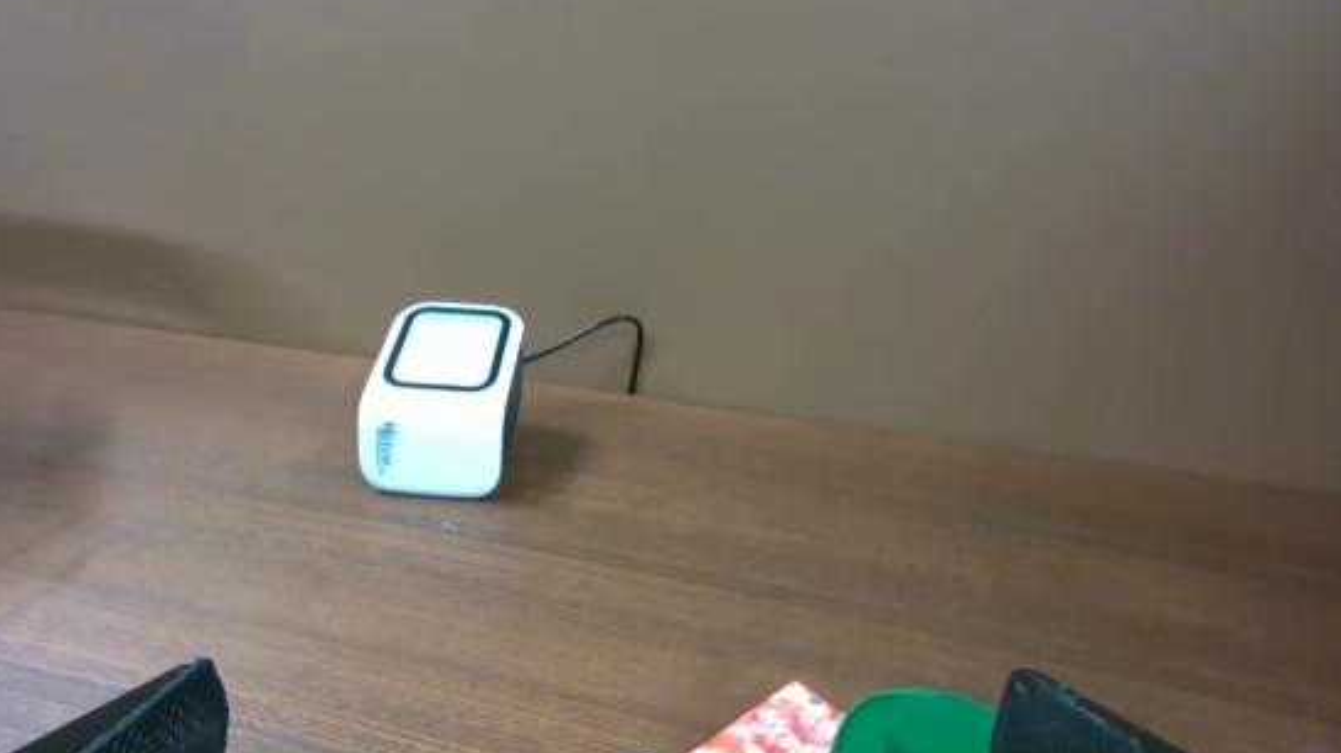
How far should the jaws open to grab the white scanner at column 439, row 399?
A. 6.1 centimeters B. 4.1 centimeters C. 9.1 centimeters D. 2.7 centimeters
C
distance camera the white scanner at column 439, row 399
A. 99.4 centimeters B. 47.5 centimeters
B
